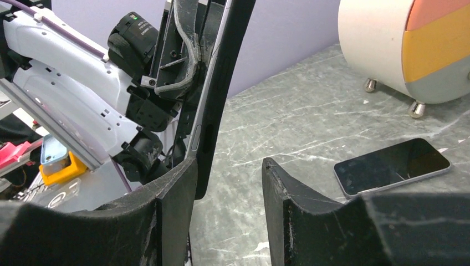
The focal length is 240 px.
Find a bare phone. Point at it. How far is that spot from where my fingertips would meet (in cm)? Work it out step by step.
Where the fingertips would meet: pixel (230, 162), depth ≈ 14.9 cm
Bare phone: pixel (408, 162), depth ≈ 35.8 cm
Ahead = object depth - fingertip depth = 35.8 - 14.9 = 20.9 cm
Right of the fingertips ≈ 26.1 cm
Down from the fingertips ≈ 2.7 cm
Total distance = √(ahead² + right² + down²) = √(20.9² + 26.1² + 2.7²) = 33.5 cm
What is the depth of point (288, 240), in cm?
6.8
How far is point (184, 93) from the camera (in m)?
0.196
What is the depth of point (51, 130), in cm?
64.8
